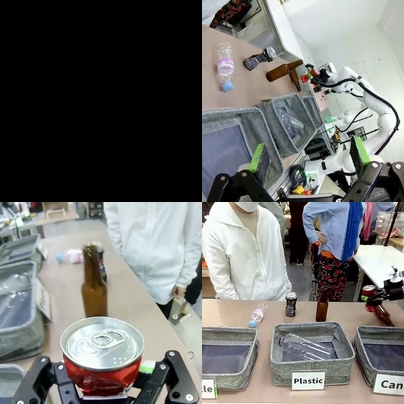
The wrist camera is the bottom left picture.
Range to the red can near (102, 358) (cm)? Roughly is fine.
By my estimate, the red can near (102, 358) is 9 cm from the camera.
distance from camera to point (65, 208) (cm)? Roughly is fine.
The camera sees point (65, 208) at a depth of 210 cm.
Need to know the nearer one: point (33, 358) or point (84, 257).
Of point (33, 358) and point (84, 257), the lower depth value goes to point (84, 257).
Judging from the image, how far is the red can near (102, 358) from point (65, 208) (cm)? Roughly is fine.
The actual distance between the red can near (102, 358) and point (65, 208) is close to 261 cm.
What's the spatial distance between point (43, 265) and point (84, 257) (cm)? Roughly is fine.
Measured in 3D, the distance from point (43, 265) to point (84, 257) is 42 cm.
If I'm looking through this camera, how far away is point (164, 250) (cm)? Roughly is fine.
The depth at point (164, 250) is 56 cm.
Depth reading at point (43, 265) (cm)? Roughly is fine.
Point (43, 265) has a depth from the camera of 60 cm.
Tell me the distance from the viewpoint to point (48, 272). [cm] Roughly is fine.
Point (48, 272) appears at a camera distance of 55 cm.
